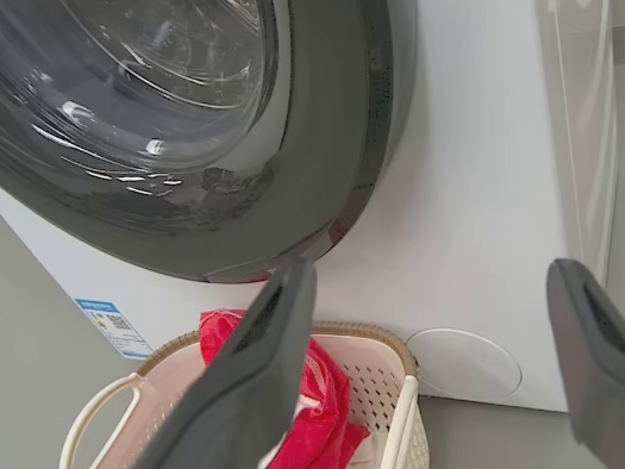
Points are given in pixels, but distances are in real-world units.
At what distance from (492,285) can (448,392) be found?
0.157m

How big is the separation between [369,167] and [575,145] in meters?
0.158

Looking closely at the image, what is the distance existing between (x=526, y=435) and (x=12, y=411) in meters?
0.647

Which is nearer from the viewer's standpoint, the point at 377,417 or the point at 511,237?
the point at 511,237

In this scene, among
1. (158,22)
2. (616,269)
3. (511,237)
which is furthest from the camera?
(616,269)

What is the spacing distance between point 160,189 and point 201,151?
0.045m

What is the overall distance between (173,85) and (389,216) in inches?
8.63

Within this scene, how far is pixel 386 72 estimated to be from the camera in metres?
0.302

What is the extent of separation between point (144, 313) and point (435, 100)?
1.510 feet

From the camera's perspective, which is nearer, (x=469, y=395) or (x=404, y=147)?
(x=404, y=147)

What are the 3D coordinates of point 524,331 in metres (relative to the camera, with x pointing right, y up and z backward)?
(0.165, -0.076, -0.446)

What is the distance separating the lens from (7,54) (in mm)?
507

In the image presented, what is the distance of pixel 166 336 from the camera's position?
70.6cm

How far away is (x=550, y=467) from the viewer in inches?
19.34

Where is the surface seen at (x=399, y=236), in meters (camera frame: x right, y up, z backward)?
(0.065, -0.001, -0.433)

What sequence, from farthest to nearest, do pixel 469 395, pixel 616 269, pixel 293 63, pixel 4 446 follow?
1. pixel 4 446
2. pixel 616 269
3. pixel 469 395
4. pixel 293 63

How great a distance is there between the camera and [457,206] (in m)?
0.391

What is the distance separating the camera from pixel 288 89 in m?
0.357

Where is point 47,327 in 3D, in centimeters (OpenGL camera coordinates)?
(-37.9, -13.2, -93.6)

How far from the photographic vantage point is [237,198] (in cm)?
44.6

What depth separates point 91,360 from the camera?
0.844m

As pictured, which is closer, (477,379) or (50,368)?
(477,379)

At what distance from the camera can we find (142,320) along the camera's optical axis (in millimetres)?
704
